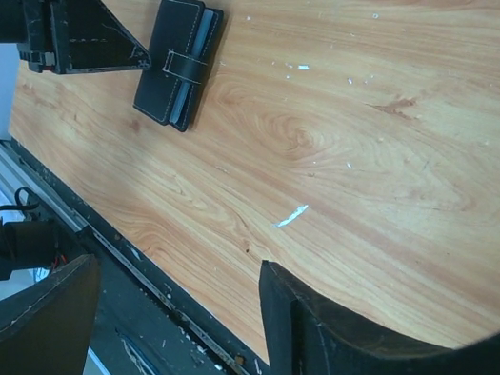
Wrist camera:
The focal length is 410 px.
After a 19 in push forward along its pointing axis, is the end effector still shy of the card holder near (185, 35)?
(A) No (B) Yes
(A)
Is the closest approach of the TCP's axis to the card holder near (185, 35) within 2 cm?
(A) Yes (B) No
(B)
